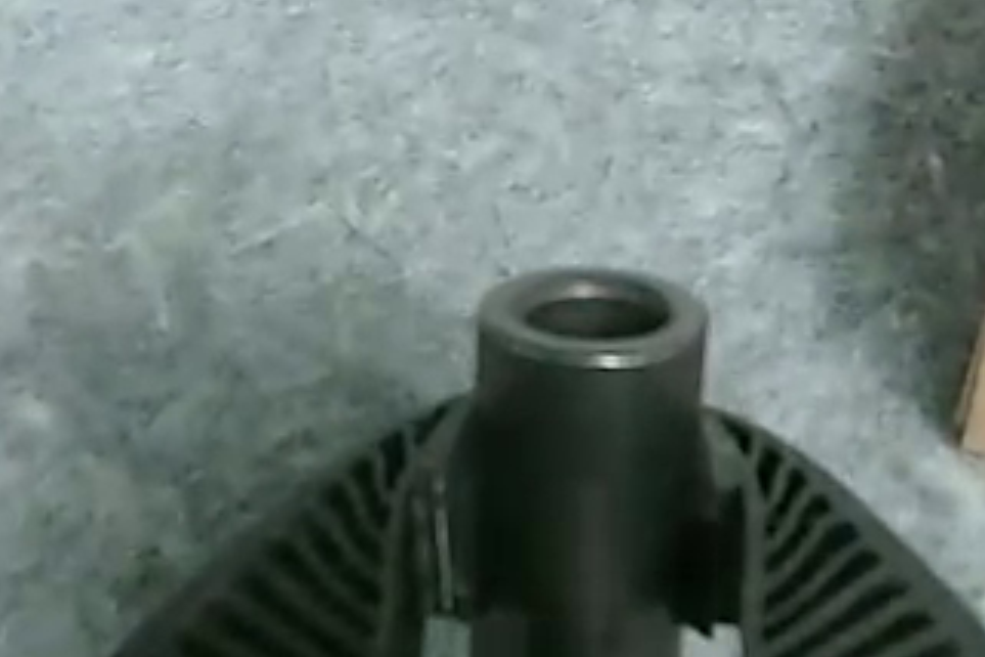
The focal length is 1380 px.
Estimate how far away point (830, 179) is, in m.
0.22
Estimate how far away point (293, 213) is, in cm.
21.9
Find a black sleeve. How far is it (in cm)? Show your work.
Location: (581, 548)
Edge pixels: (443, 501), (716, 501)
Apparent size = 716 - 443 = 273 px
Real size ~ 2.3 cm
Distance = focal length * real size / apparent size = 1380 * 2.3 / 273 = 11.6 cm
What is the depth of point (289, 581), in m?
0.10
